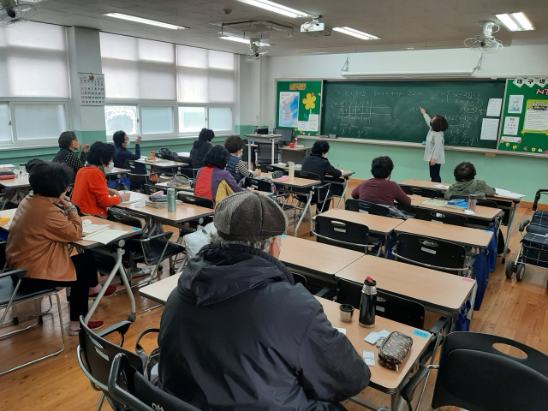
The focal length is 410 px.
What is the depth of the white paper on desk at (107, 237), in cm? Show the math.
Edge pixels: (82, 238), (127, 231)
Physical size across the view: about 32.6 cm
Apparent size = sqrt((127 - 82)^2 + (238 - 231)^2) = 46 px
Distance from the camera = focal length * physical size / apparent size = 410 * 32.6 / 46 = 290.6 cm
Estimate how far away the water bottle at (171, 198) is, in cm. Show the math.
Edge pixels: (171, 188), (171, 212)
Physical size across the view: about 22.4 cm
Apparent size = 212 - 188 = 24 px
Distance from the camera = focal length * physical size / apparent size = 410 * 22.4 / 24 = 382.7 cm
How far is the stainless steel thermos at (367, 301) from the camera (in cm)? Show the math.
Edge pixels: (370, 276), (366, 327)
Physical size across the view: about 22.4 cm
Apparent size = sqrt((370 - 366)^2 + (327 - 276)^2) = 51 px
Distance from the camera = focal length * physical size / apparent size = 410 * 22.4 / 51 = 180.1 cm
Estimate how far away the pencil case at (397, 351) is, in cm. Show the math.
Edge pixels: (403, 333), (384, 367)
Physical size across the view: about 15.0 cm
Apparent size = sqrt((403 - 384)^2 + (367 - 333)^2) = 39 px
Distance from the camera = focal length * physical size / apparent size = 410 * 15.0 / 39 = 157.7 cm
